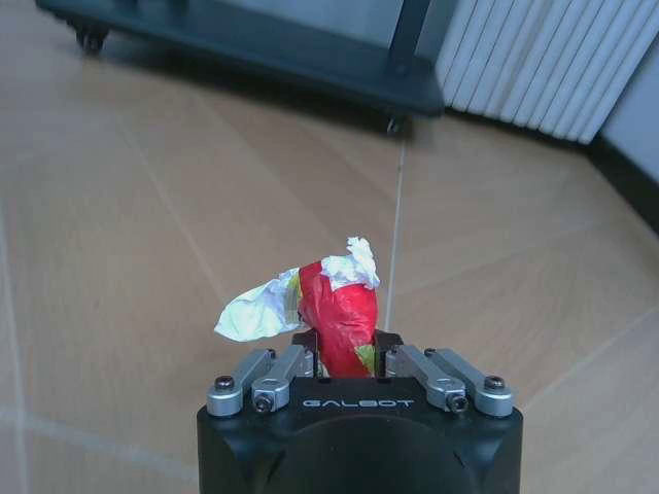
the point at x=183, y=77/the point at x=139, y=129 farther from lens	the point at x=183, y=77
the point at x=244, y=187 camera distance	487 mm
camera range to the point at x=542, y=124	875 mm
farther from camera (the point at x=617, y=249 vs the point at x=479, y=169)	the point at x=479, y=169
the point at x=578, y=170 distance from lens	829 mm
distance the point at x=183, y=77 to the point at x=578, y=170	805 mm
